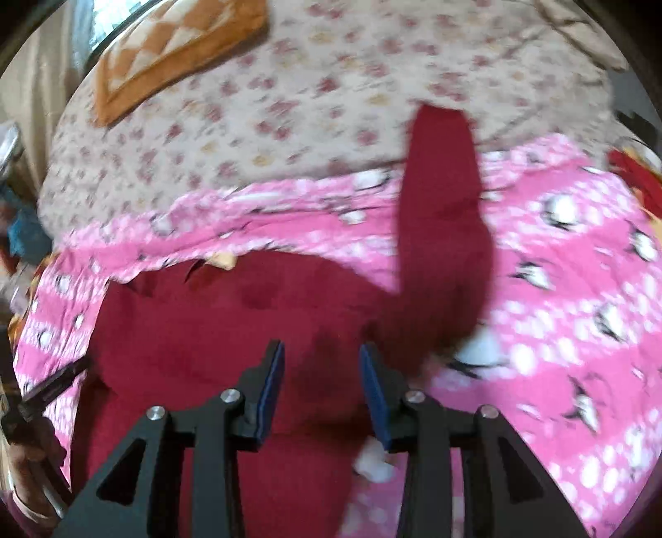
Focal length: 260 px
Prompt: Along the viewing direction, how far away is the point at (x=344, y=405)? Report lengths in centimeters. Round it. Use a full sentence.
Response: The estimated depth of the point at (x=344, y=405) from the camera is 15 centimeters.

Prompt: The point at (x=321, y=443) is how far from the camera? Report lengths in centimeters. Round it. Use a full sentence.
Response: Seen from the camera, the point at (x=321, y=443) lies at a depth of 14 centimeters.

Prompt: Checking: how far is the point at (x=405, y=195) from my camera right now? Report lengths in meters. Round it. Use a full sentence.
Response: From where the picture was taken, the point at (x=405, y=195) is about 0.26 meters away.

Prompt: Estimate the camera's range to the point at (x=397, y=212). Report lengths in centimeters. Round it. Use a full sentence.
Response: The point at (x=397, y=212) has a depth from the camera of 26 centimeters.

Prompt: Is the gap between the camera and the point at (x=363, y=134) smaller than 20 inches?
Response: Yes

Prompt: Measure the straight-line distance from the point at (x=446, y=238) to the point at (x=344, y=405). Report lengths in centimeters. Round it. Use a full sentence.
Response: A straight line from the point at (x=446, y=238) to the point at (x=344, y=405) would be 18 centimeters long.

